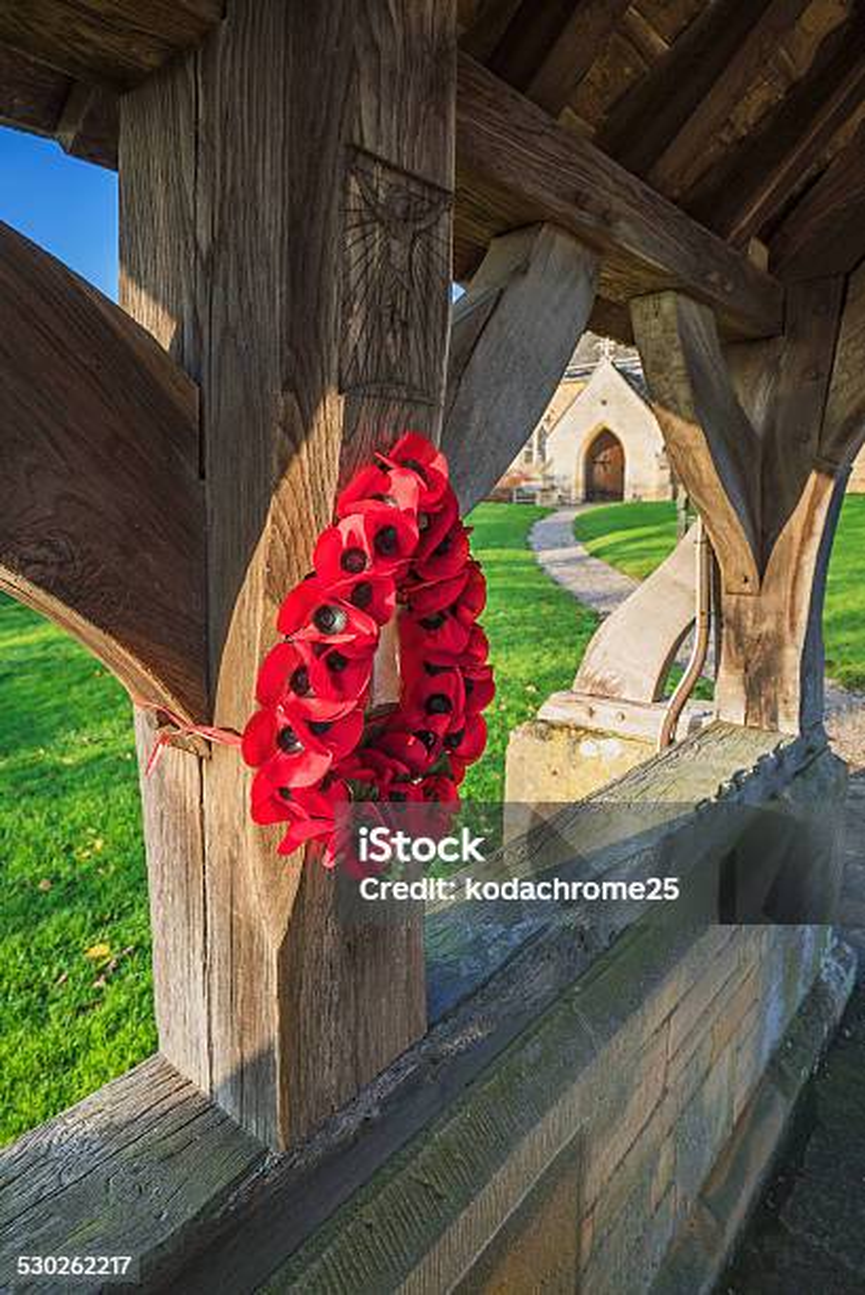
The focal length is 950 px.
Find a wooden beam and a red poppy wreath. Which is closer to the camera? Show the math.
Wooden beam: pixel (773, 485), depth ≈ 236.2 cm
Red poppy wreath: pixel (343, 640), depth ≈ 93.5 cm
Comparison: 93.5 < 236.2
Answer: red poppy wreath
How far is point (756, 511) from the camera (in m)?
2.38
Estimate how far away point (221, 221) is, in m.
0.98
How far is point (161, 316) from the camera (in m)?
1.04
